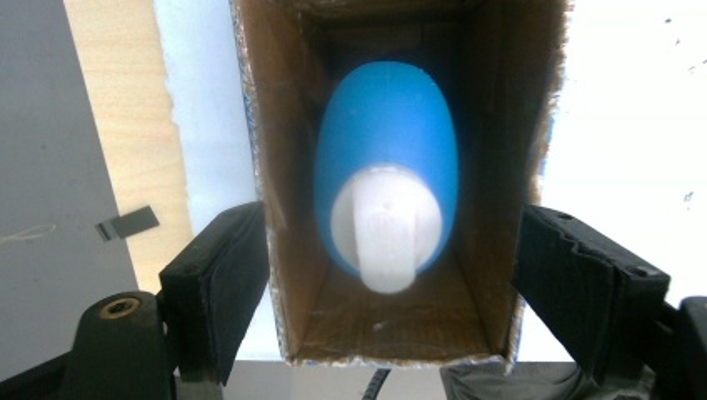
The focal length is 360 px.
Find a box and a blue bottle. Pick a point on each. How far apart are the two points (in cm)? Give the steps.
Box: at (484, 45), depth ≈ 17.8 cm
Blue bottle: at (386, 169), depth ≈ 10.5 cm
Gap across the image ≈ 8.7 cm
Depth gap = 17.8 - 10.5 = 7.3 cm
Total distance = √(gap across the image² + depth gap²) = √(8.7² + 7.3²) = 11.4 cm
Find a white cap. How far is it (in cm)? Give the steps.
Pixel: (386, 212)
Edges: (345, 184), (424, 263)
Size in the image = √((424 - 345)² + (263 - 184)²) = 112 px
Physical size ≈ 3.2 cm
Distance from the camera = focal length × physical size / size in the image = 360 × 3.2 / 112 = 10.3 cm
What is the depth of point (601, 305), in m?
0.069
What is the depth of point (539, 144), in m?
0.121
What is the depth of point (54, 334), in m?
1.228
